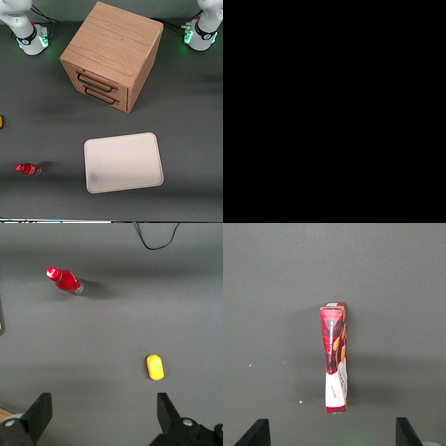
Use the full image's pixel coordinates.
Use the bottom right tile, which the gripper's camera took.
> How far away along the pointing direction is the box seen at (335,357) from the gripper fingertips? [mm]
Close to 257 millimetres.
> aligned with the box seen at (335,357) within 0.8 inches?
Yes
